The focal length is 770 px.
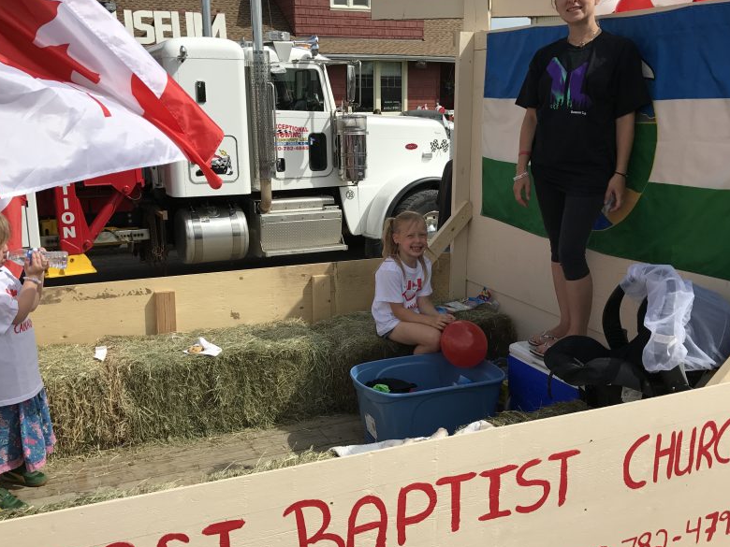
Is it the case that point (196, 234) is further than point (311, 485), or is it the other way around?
point (196, 234)

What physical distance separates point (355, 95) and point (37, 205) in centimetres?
361

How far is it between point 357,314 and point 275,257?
526 cm

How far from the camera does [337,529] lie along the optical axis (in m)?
1.88

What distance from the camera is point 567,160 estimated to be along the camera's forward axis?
12.0 feet

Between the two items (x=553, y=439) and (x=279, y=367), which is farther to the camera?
(x=279, y=367)

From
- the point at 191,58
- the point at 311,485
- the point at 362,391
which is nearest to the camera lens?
the point at 311,485

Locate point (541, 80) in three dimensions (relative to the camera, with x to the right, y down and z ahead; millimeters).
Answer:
(871, -949, 3799)

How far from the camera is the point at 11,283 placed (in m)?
3.42

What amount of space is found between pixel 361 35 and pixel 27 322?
839 inches

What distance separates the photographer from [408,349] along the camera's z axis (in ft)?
15.3

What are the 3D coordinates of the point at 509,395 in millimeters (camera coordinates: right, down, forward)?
(814, 685, 4272)

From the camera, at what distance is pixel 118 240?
872 centimetres

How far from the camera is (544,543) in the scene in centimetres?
217

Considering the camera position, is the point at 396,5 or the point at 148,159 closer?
the point at 148,159

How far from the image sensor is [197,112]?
362cm

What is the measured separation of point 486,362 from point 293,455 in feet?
5.58

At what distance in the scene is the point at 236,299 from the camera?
499cm

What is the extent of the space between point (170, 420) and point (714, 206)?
302cm

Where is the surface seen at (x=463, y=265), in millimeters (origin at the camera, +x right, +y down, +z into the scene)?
(695, -58, 5387)

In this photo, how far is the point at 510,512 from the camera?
2.08 meters

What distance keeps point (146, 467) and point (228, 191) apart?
4.98m

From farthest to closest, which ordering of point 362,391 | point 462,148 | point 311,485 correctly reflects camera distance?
1. point 462,148
2. point 362,391
3. point 311,485
